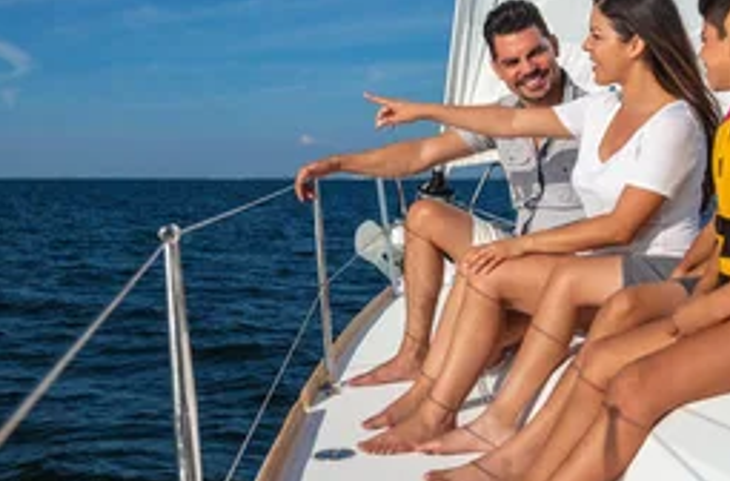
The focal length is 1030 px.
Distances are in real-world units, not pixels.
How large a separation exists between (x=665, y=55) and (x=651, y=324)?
838 mm

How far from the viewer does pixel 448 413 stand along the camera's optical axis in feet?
8.54

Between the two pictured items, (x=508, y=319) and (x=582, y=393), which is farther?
(x=508, y=319)

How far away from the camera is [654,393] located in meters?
1.72

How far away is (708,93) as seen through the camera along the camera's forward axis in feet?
8.36

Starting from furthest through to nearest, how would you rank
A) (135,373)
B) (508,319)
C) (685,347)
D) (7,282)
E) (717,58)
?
1. (7,282)
2. (135,373)
3. (508,319)
4. (717,58)
5. (685,347)

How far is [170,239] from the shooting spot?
155cm

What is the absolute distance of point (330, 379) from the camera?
3.35 meters

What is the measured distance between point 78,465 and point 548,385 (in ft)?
11.2

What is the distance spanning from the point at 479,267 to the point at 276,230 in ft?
78.4

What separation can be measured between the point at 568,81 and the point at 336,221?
29.5 metres

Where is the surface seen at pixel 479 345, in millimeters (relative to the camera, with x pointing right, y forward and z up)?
(283, 2568, -262)

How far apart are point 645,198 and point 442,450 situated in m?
0.77

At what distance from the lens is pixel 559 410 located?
80.5 inches

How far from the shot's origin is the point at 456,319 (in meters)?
2.64

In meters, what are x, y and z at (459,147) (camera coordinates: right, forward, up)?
(0.30, 3.33, 0.29)

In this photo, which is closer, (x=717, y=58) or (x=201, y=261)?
(x=717, y=58)

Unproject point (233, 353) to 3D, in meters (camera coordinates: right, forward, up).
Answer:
(-1.06, 8.18, -0.91)

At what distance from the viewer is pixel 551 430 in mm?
2078

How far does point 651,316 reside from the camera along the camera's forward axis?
2141mm

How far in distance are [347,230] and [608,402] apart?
86.7 ft

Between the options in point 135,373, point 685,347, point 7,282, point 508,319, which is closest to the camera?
point 685,347

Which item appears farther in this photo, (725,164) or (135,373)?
(135,373)
